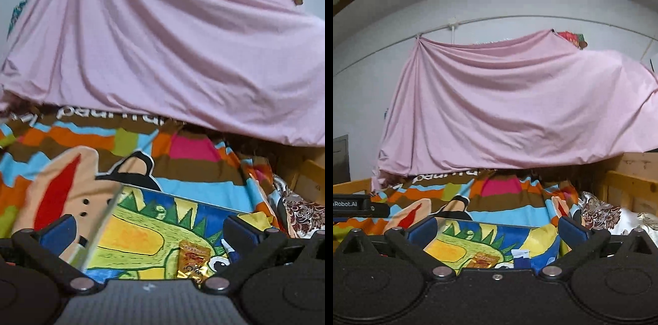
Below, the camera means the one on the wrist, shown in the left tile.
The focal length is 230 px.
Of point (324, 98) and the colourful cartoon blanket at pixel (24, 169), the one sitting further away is point (324, 98).
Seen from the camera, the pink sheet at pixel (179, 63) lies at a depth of 26.6 in.
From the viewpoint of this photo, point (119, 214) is 18.3 in away.
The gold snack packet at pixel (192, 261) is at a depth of 14.9 in.
